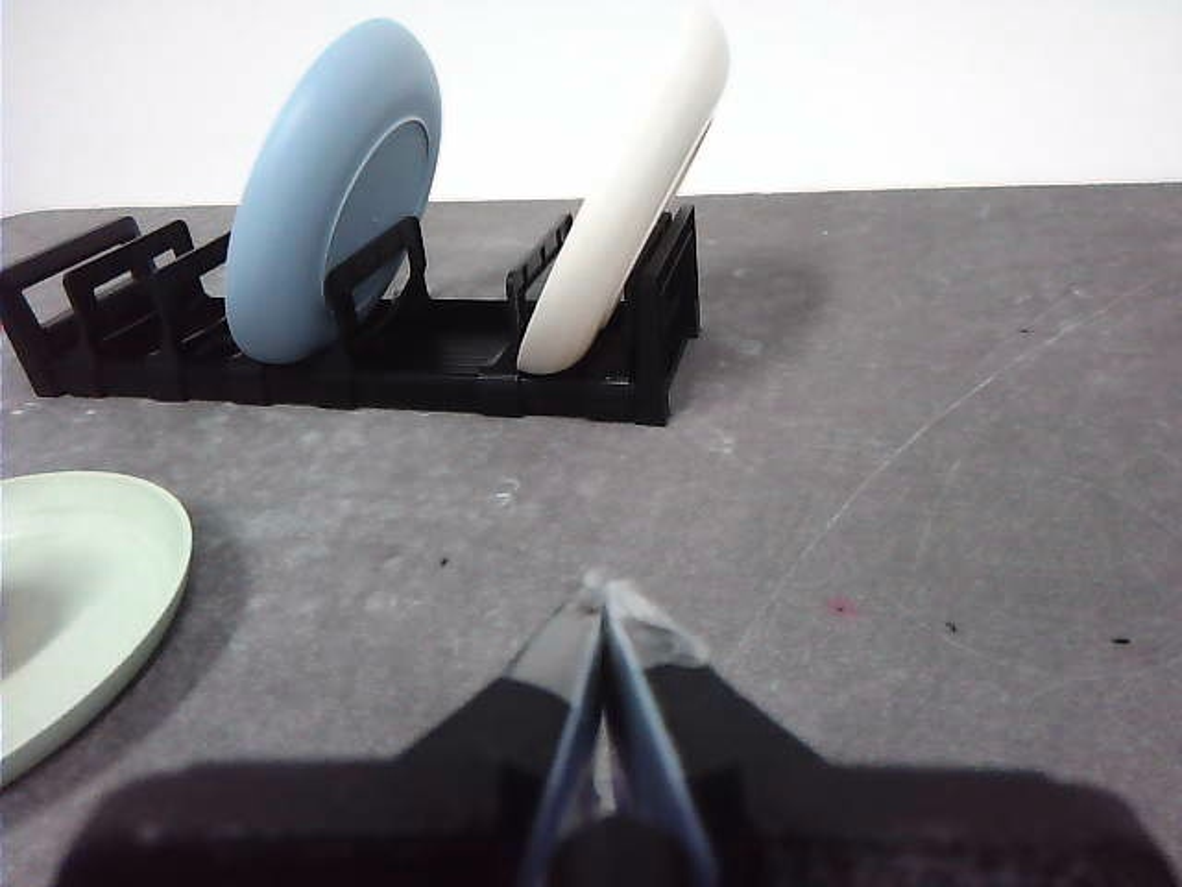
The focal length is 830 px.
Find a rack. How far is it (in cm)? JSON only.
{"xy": [141, 331], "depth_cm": 53.2}
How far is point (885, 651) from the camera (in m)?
0.28
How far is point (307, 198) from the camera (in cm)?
38.5
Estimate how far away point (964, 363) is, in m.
0.45
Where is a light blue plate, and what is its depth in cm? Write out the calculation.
Pixel: (342, 170)
Edges: (236, 340), (423, 50)
Apparent size = √((423 − 236)² + (340 − 50)²) = 345 px
Actual size ≈ 17.6 cm
Distance from the camera = focal length × actual size / apparent size = 830 × 17.6 / 345 = 42.3 cm
